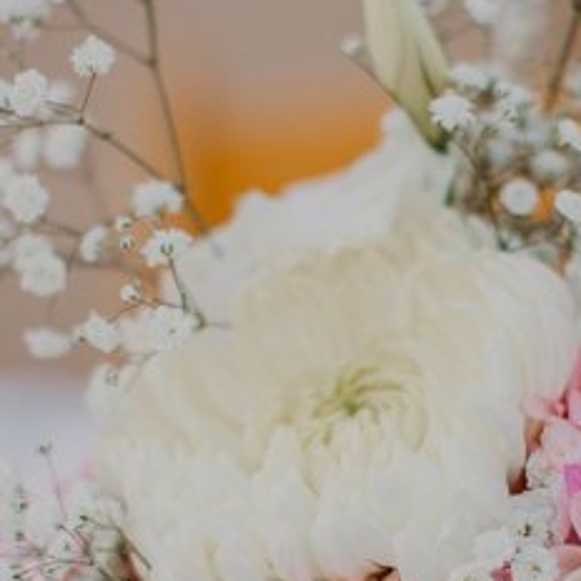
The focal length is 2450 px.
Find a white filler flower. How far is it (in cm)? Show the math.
Location: (334, 421)
Edges: (149, 562), (539, 261)
Size in pixels = √((539 − 149)² + (562 − 261)²) = 493 px
Real size ≈ 10.2 cm
Depth = focal length × real size / size in pixels = 2450 × 10.2 / 493 = 50.7 cm
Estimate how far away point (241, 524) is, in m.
0.49
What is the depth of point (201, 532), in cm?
49.6
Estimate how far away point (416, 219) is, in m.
0.54
